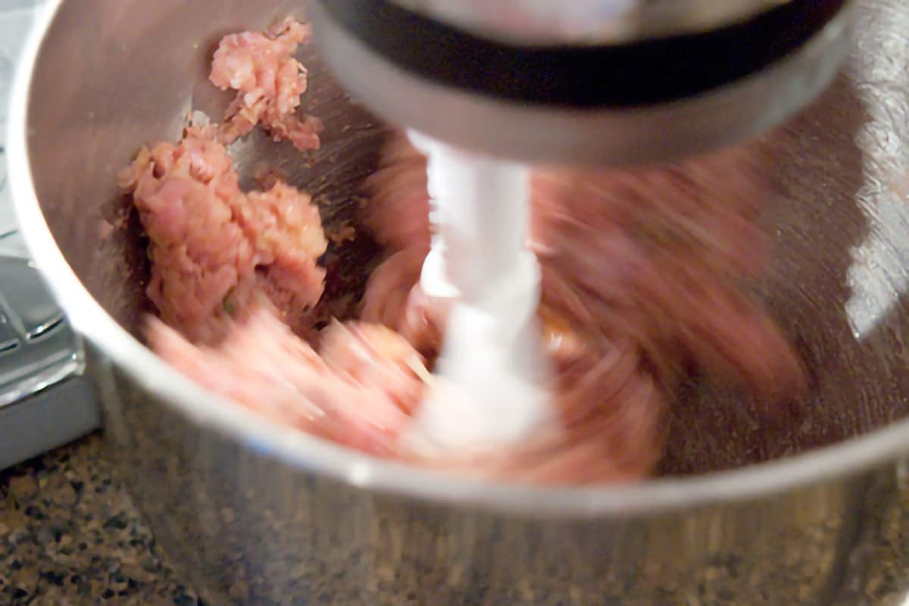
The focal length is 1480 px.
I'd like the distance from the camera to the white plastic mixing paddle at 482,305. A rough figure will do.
That's 38cm.
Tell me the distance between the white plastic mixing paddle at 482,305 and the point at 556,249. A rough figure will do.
Around 10cm.
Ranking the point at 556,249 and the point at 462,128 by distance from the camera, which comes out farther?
Probably the point at 556,249.
